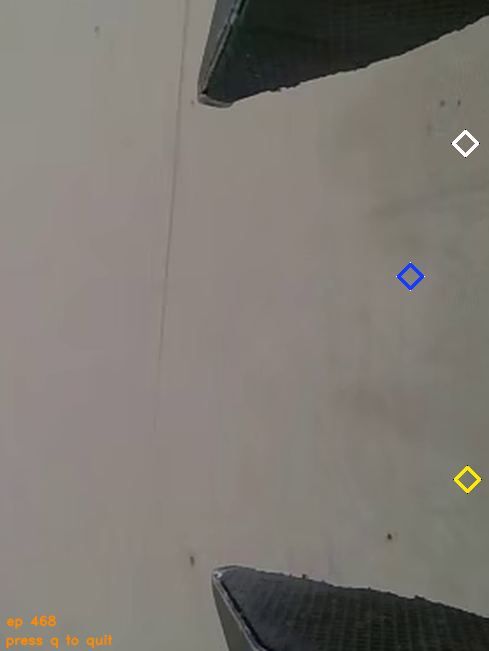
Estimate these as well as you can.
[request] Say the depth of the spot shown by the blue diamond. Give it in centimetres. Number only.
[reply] 20.4
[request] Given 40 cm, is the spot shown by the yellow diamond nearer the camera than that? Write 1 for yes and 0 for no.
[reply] 1
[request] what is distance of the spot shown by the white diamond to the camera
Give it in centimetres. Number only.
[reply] 18.4
